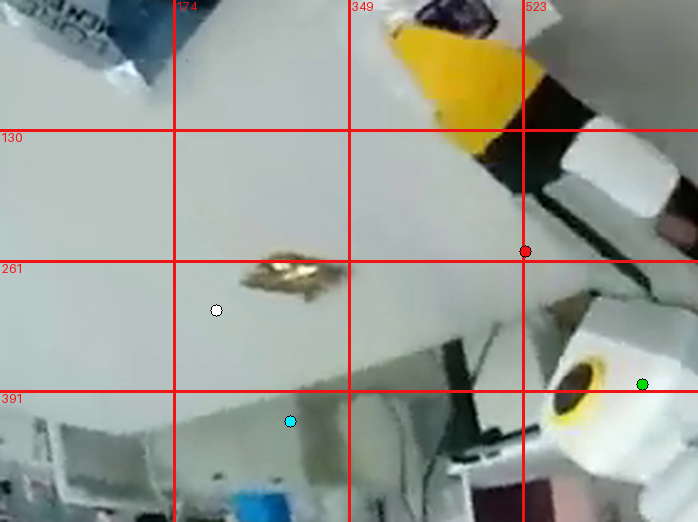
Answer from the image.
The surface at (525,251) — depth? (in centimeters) About 37.7 cm
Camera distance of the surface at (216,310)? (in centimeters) About 43.1 cm
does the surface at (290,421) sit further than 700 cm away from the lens No
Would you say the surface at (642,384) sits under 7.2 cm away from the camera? No
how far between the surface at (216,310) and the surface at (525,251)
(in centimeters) About 25.4 cm
